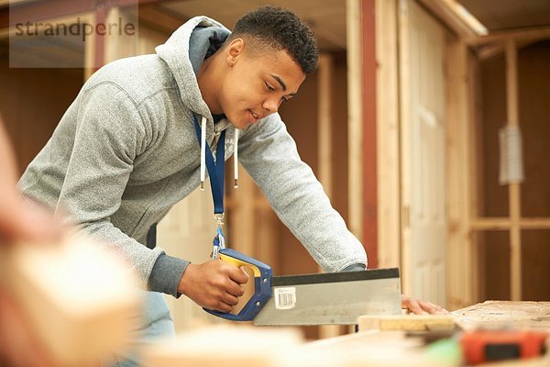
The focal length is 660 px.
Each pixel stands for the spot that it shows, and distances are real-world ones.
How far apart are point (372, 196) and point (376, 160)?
150 millimetres

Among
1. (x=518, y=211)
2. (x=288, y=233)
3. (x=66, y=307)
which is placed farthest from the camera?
(x=288, y=233)

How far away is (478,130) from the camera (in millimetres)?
4098

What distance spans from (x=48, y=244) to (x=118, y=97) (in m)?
1.09

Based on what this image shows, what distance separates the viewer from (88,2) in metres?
3.31

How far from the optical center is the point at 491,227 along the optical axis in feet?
12.3

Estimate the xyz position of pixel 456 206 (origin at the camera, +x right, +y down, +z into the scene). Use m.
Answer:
(1.01, 0.13, 3.68)

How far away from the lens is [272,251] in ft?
14.7

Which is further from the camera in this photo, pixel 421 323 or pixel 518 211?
pixel 518 211

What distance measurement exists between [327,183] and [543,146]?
132 cm

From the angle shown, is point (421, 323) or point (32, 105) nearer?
point (421, 323)

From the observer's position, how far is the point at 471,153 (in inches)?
152

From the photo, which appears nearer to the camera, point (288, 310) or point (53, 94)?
point (288, 310)

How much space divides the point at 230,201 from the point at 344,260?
9.44ft

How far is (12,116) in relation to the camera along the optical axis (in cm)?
445

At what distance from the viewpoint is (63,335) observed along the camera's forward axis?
1.31 feet

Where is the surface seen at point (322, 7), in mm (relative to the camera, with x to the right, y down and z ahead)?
(242, -900, 3400)

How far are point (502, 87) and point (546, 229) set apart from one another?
2.99 ft

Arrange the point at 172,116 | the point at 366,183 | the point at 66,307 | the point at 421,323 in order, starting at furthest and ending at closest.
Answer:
the point at 366,183 → the point at 172,116 → the point at 421,323 → the point at 66,307

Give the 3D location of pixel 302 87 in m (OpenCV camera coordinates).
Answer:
(0.19, -0.65, 4.50)

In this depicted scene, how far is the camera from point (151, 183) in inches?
66.4

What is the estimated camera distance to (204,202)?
3838mm

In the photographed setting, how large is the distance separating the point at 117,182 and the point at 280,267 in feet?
10.3
